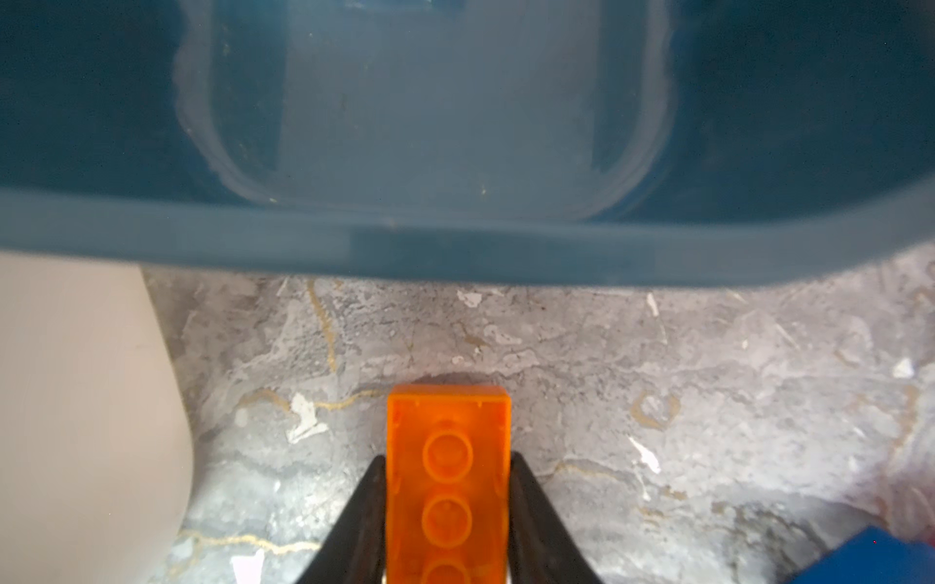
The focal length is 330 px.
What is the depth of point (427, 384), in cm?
9.3
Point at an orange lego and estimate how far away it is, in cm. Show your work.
Position in the image: (446, 422)
Edges: (387, 484), (507, 485)
Size in the image = sqrt((507 - 387)^2 + (485 - 484)^2) = 120 px
Physical size: about 3.0 cm
Depth = focal length * physical size / size in the image = 330 * 3.0 / 120 = 8.2 cm
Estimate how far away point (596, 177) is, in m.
0.092
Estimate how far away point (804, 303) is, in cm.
9.7
